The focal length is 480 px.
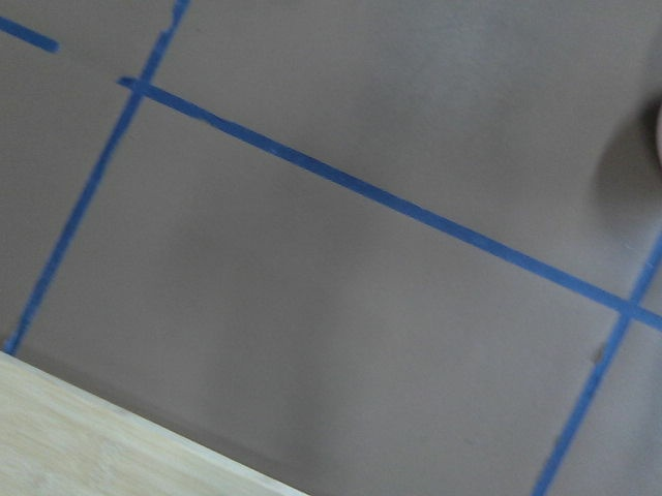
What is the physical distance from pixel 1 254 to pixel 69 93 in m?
0.130

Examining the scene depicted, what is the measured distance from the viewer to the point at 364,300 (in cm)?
35.4

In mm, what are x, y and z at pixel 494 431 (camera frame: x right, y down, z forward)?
(121, 137, 355)

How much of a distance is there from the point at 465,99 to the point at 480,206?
79 mm

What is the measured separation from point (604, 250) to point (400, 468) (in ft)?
0.724

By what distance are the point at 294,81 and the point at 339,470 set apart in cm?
29.1

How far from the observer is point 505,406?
354 millimetres

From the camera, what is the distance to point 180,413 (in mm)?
353

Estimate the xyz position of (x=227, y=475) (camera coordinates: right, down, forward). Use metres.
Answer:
(-0.076, 0.165, 0.344)

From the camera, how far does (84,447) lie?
13.42 inches

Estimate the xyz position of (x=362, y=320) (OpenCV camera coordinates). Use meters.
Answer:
(0.022, 0.055, 0.354)

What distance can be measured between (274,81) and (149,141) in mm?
102

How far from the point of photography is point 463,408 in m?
0.355

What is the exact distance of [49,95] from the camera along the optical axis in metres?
0.353

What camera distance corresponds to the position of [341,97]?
1.150ft

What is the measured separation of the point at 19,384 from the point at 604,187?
44.7 centimetres

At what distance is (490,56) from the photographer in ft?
1.146

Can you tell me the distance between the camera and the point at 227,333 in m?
0.354
